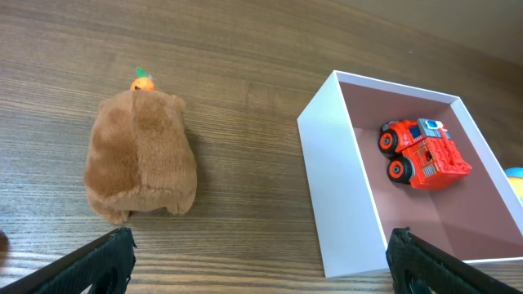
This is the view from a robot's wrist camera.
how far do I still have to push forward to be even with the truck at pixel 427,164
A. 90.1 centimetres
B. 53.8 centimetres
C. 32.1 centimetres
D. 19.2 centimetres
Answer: D
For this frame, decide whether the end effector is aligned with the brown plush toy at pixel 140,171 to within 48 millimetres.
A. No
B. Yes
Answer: A
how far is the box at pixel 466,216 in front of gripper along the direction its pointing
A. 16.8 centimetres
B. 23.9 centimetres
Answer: A
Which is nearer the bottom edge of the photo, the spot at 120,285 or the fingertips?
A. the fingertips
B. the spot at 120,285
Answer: B
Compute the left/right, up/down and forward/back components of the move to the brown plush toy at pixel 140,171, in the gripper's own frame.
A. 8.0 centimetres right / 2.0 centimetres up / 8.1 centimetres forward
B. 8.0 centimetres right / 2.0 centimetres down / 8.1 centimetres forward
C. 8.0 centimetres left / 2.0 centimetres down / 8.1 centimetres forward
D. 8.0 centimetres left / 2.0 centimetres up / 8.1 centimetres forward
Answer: C
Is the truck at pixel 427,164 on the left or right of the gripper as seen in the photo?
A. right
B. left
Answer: A
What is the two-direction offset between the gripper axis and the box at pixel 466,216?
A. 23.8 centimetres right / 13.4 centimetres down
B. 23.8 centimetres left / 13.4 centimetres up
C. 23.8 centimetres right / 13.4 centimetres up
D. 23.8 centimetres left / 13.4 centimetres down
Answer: A
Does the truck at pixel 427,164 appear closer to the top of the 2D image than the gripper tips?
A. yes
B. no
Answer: A
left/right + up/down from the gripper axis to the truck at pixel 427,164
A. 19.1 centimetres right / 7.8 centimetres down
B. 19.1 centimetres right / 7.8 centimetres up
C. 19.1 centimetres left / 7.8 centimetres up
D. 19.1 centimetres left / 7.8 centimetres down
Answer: A
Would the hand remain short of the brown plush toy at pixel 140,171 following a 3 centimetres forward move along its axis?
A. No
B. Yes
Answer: B
